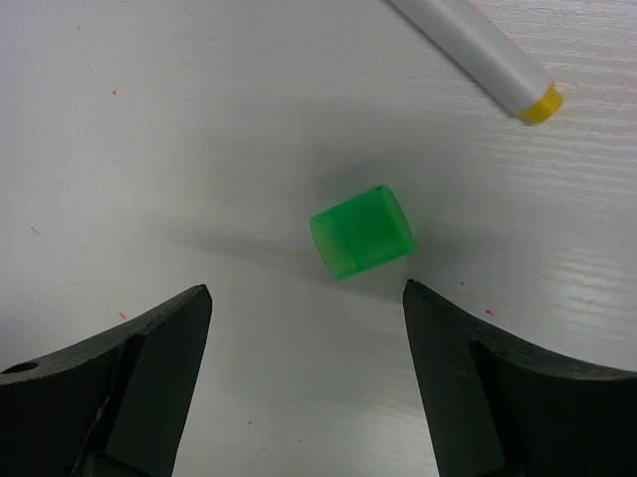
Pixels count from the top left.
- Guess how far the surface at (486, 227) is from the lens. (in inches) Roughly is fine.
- 5 inches
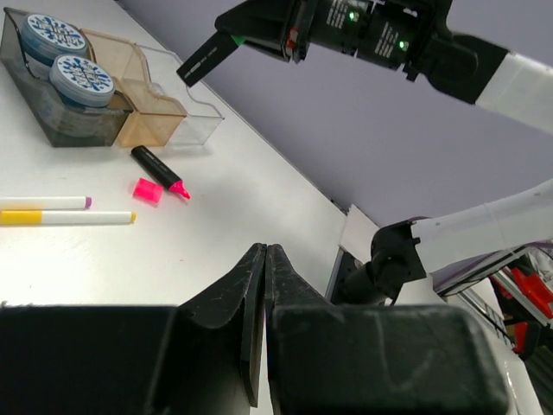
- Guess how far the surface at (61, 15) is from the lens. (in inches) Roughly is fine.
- 22 inches
